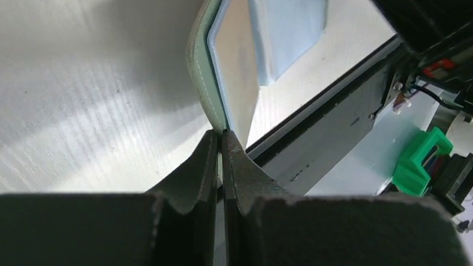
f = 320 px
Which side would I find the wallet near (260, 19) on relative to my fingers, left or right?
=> Right.
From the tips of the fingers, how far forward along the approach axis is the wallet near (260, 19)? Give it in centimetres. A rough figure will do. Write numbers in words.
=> Seven centimetres.
